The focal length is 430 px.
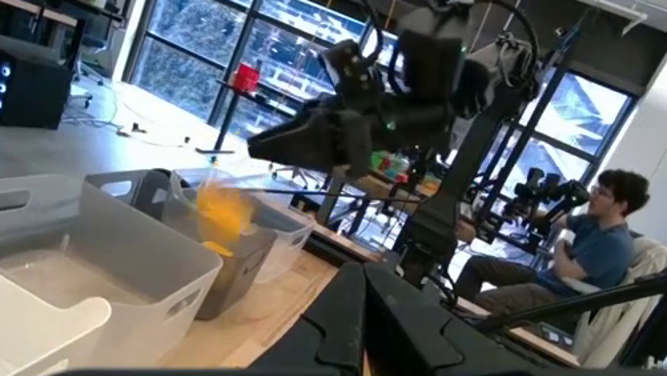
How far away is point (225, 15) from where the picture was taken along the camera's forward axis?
15.441 ft

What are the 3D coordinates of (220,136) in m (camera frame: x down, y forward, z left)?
(-0.556, 4.730, 1.243)

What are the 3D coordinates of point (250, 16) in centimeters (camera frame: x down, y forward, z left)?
(-180.3, 461.7, 87.8)

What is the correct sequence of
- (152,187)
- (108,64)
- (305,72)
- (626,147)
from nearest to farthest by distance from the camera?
(152,187), (626,147), (305,72), (108,64)

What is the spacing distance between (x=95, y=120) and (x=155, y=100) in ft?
3.623

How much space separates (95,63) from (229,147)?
2.019 meters

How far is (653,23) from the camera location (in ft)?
11.585

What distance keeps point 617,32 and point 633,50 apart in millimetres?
194

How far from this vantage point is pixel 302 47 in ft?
14.642

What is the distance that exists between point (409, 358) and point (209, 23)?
5.219 m

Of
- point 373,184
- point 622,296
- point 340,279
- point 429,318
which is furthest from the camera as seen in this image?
point 373,184

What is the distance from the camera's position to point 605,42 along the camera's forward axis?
369.2 cm

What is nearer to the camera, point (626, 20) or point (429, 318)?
point (429, 318)

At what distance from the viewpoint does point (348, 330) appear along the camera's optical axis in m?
0.069

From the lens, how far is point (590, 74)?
3.733 m

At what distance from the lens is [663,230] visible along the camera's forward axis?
3.589m

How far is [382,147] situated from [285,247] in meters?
0.221

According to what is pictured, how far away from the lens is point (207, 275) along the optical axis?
14.46 inches

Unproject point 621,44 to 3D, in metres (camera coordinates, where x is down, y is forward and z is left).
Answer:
(-1.193, 3.663, -2.400)

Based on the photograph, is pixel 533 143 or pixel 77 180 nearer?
pixel 77 180

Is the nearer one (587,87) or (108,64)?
(587,87)

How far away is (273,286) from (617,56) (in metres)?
4.138

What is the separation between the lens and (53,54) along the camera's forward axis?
344.4 centimetres
